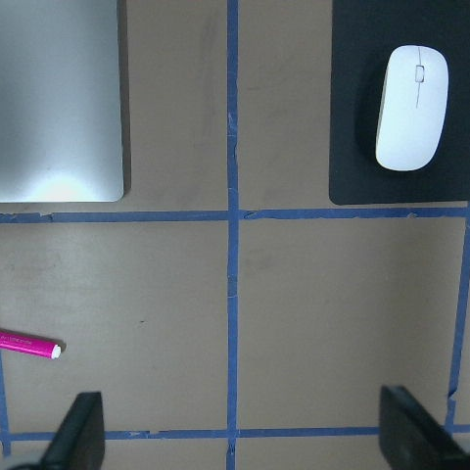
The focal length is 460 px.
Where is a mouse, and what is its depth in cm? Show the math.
Location: (412, 109)
Edges: (404, 171), (421, 46)
Span in pixels = √((421 - 404)² + (171 - 46)²) = 126 px
Real span ≈ 11.3 cm
Depth = focal length · real span / span in pixels = 460 · 11.3 / 126 = 41.3 cm
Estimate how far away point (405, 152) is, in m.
0.423
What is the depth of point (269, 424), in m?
0.497
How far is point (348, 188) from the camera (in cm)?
44.7
